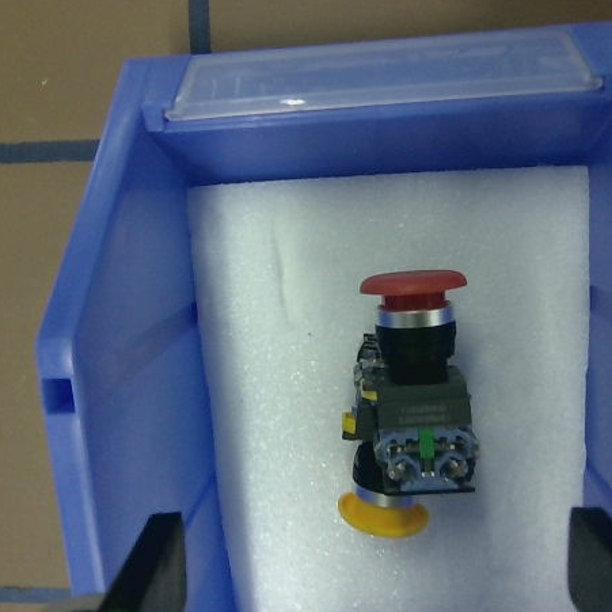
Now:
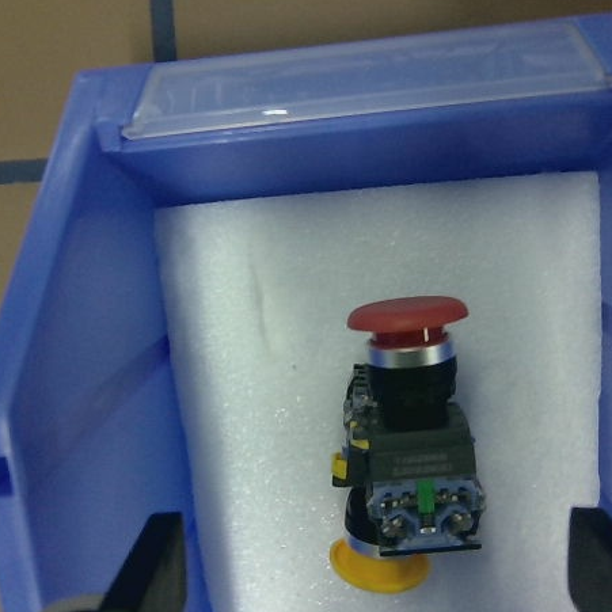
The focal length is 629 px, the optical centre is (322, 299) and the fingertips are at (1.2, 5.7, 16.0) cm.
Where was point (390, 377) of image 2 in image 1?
[396, 337]
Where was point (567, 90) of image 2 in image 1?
[560, 89]
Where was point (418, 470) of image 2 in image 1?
[420, 419]
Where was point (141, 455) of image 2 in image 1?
[172, 405]
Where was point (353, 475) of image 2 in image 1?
[362, 430]
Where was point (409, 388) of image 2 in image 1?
[413, 346]
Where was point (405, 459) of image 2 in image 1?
[409, 409]
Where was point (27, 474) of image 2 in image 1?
[86, 396]
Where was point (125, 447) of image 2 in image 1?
[158, 396]
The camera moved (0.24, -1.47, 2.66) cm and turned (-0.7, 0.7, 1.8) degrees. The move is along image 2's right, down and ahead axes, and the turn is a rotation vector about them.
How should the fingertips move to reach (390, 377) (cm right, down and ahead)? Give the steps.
Same point in image 1: (396, 337)
Lens distortion: small
Corrected for the turn = (396, 337) rotated by (0.7, -0.7, -1.8) degrees = (389, 327)
Shift in y = 327 − 377 = -50 px
Pixels from centre = 327 − 299 = 28 px
Depth = (focal length × move down − pixels from centre × move ahead) / shift = (629 × (-1.47) − 28 × 2.66) / (-50) = (-924.63 − 74.48) / (-50) = -999.11 / (-50) = 20.0 cm
Right of the camera = (x − centre x) × depth / focal length = (390 − 322) × 20.0 / 629 = 2.2 cm
Down from the camera = (y − centre y) × depth / focal length = (377 − 299) × 20.0 / 629 = 2.5 cm
From the fingertips = (right, down, depth) − fingertips = (2.2, 2.5, 20.0) − (1.2, 5.7, 16.0) = (1.0, -3.2, 4.0) cm
Between the fingers? no
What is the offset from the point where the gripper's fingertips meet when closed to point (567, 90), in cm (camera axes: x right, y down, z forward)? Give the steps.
Same point in image 1: (560, 89)
Lens distortion: small
Corrected for the turn = (560, 89) rotated by (0.7, -0.7, -1.8) degrees = (545, 74)
Shift in x = 545 − 567 = -22 px
Pixels from centre = 545 − 322 = 223 px
Depth = (focal length × move right − pixels from centre × move ahead) / shift = (629 × 0.24 − 223 × 2.66) / (-22) = (150.96 − 593.18) / (-22) = -442.22 / (-22) = 20.1 cm
Right of the camera = (x − centre x) × depth / focal length = (567 − 322) × 20.1 / 629 = 7.8 cm
Down from the camera = (y − centre y) × depth / focal length = (90 − 299) × 20.1 / 629 = -6.7 cm
From the fingertips = (right, down, depth) − fingertips = (7.8, -6.7, 20.1) − (1.2, 5.7, 16.0) = (6.6, -12.4, 4.1) cm
Between the fingers? no
